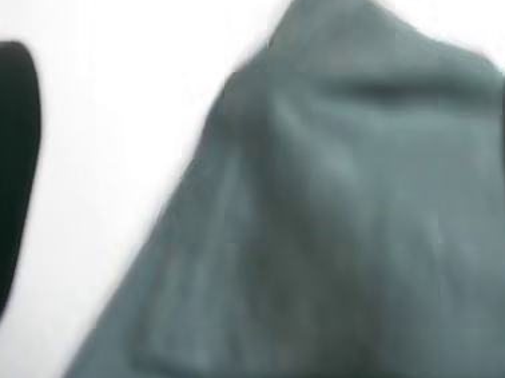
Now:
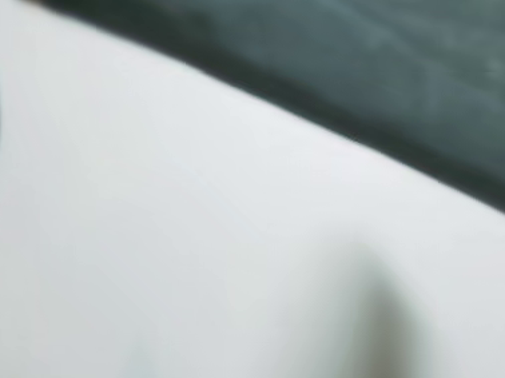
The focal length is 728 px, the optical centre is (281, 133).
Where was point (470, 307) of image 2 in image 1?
out of view
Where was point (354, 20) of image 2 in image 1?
out of view
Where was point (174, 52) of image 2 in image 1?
out of view
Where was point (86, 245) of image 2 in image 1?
out of view
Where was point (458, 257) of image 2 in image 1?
out of view
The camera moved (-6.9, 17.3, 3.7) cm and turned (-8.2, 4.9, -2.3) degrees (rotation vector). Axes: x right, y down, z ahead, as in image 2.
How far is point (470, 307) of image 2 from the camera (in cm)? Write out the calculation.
In image 1: out of view, so can't triangulate
Depth by eye ~ 17.0 cm
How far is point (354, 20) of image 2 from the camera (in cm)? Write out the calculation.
In image 1: out of view, so can't triangulate
Depth by eye ~ 17.5 cm
